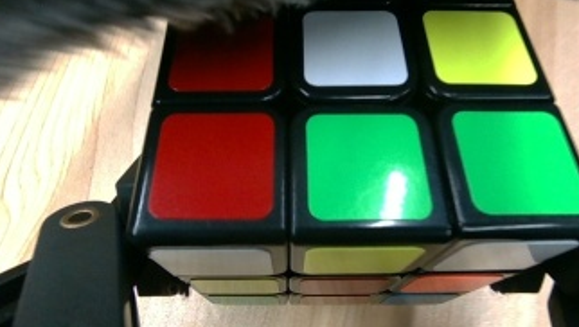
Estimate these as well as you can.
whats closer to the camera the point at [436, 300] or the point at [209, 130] the point at [209, 130]
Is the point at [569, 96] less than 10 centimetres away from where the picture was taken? nope
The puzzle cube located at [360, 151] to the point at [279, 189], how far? ~1.5 centimetres
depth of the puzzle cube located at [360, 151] ~6.4 centimetres
